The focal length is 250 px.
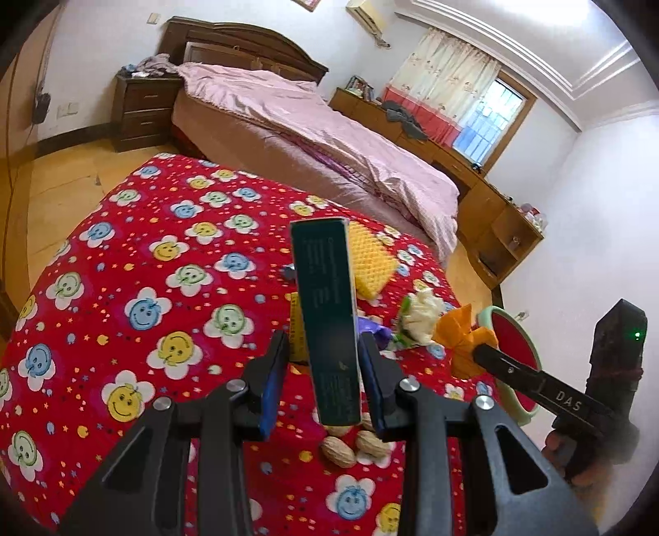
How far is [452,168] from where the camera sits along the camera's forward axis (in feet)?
8.72

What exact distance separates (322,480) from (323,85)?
3.64 metres

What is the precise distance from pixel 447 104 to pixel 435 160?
2.919ft

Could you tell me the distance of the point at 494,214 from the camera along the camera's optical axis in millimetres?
2442

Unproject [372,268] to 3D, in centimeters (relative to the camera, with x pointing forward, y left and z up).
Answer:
(28.8, -5.3, 0.5)

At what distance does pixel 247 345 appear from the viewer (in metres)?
0.19

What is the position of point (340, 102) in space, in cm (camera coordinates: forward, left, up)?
(301.4, -19.1, 240.7)

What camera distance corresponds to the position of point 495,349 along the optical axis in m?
0.17

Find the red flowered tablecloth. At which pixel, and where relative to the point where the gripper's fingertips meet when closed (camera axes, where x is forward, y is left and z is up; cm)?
[144, 289], offset (4.4, 15.3, 2.1)

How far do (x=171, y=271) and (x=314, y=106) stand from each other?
2130 mm

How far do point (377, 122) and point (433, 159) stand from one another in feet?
2.91

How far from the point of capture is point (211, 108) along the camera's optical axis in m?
1.07

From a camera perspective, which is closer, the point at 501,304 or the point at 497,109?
the point at 501,304

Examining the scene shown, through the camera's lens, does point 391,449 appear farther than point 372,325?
No

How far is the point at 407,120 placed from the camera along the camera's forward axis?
2.72 meters

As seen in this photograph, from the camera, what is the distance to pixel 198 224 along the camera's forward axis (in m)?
0.26

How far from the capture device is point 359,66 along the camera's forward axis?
2.81 meters

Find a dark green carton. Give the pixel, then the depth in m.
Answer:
(328, 313), 0.088 m

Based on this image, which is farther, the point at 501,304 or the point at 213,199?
the point at 501,304
